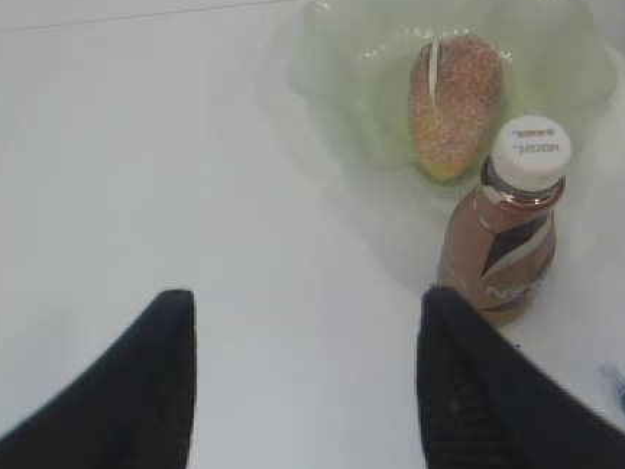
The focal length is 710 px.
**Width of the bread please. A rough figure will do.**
Looks like 59 millimetres.

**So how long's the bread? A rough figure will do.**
Estimated 99 millimetres.

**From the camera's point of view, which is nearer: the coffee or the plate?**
The coffee is in front.

